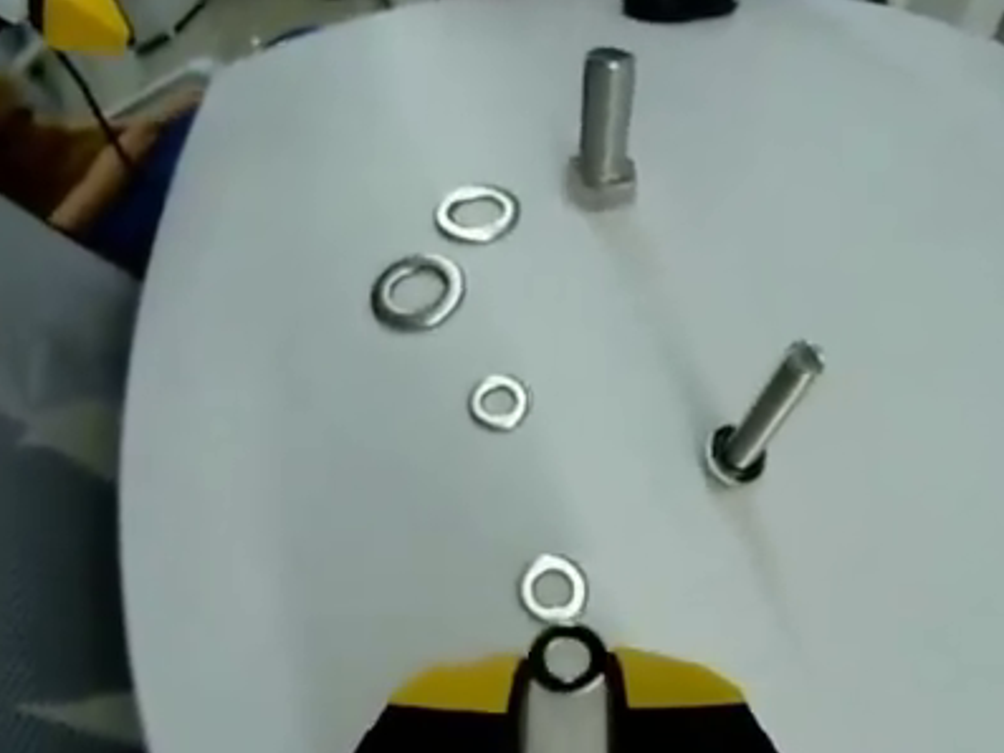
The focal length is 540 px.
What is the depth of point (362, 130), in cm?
25.6
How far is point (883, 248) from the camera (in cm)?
20.8
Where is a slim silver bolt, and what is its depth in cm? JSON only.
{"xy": [739, 445], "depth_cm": 14.4}
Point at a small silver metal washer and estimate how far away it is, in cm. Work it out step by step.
Position in the image: (555, 612)
Endpoints: (519, 588), (585, 588)
Size in pixels = 585 - 519 = 66 px
True size ≈ 1.8 cm
Depth = focal length * true size / size in pixels = 540 * 1.8 / 66 = 14.7 cm
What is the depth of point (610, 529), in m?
0.153
